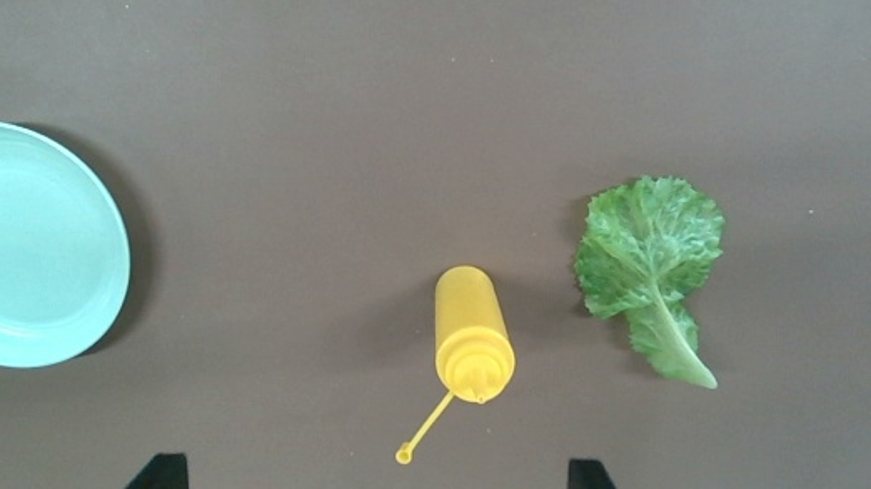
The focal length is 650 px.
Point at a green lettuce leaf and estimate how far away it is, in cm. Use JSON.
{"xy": [649, 251], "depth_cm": 49.4}
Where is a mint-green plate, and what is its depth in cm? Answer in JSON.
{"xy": [9, 247], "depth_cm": 51.7}
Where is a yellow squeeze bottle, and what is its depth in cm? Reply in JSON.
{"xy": [476, 356], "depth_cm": 38.1}
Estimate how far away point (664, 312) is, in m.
0.497
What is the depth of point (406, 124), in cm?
49.1
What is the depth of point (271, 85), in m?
0.485
